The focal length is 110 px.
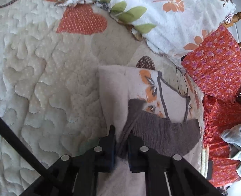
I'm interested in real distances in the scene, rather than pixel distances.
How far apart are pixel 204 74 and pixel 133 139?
1.903 feet

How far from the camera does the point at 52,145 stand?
0.083 meters

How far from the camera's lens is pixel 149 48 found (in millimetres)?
228

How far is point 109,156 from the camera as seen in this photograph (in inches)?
2.97

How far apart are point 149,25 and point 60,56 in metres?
0.195

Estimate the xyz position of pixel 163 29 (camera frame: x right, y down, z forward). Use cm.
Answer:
(9.9, -15.9, 19.6)

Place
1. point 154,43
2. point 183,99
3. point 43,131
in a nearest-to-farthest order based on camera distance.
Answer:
point 43,131
point 154,43
point 183,99

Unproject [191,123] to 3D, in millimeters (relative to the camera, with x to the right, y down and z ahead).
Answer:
(222, 78, 274)

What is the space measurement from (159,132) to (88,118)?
120 mm

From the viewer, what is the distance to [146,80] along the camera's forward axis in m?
0.190

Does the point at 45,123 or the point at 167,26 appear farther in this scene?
the point at 167,26

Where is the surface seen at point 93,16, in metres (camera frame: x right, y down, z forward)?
(-0.048, -0.141, 0.143)

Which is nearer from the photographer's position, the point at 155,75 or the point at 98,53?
the point at 98,53

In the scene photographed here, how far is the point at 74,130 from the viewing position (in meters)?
0.103

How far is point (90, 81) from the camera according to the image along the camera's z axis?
0.418 feet

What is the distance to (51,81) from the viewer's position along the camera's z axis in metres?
0.096

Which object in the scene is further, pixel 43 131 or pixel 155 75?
pixel 155 75

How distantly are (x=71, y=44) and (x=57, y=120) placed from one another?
0.095m

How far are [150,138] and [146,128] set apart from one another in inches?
0.69

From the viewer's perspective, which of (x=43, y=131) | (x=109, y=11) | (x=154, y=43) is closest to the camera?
(x=43, y=131)

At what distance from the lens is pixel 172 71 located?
282mm

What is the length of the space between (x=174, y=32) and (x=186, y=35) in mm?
39

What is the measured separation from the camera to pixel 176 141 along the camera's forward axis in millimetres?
186
